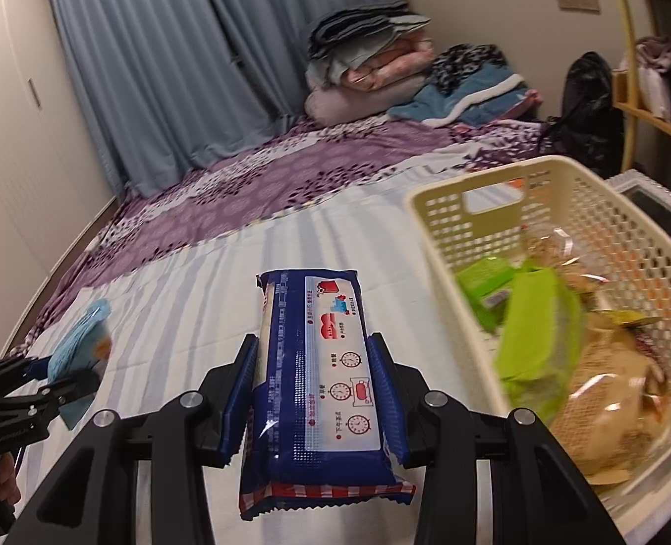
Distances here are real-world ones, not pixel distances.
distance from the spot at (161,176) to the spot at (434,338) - 159 cm.
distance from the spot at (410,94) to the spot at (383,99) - 13 cm.
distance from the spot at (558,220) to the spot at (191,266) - 60 cm.
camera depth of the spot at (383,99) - 118 cm.
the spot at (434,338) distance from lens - 26 cm.
